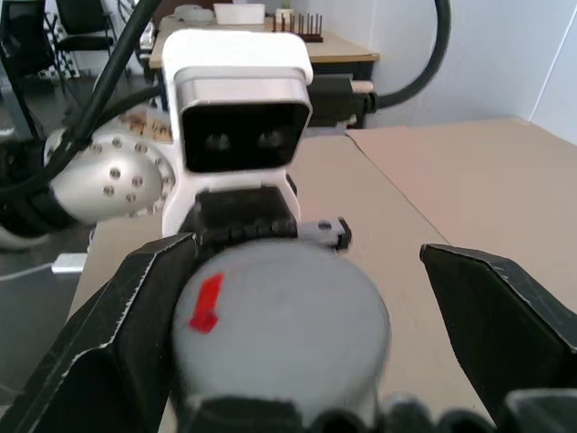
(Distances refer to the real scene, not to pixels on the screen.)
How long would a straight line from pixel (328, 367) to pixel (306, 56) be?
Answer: Roughly 96 millimeters
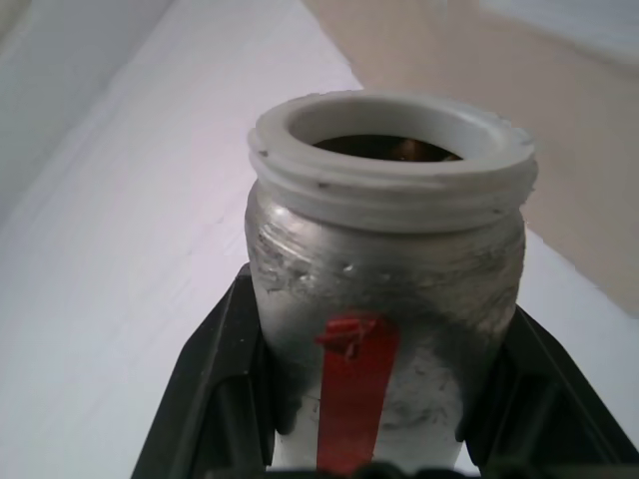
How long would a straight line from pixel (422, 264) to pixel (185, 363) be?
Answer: Roughly 39 millimeters
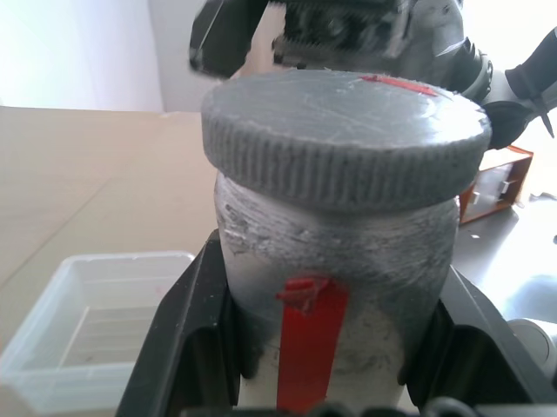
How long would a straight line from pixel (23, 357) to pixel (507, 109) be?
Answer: Roughly 398 millimeters
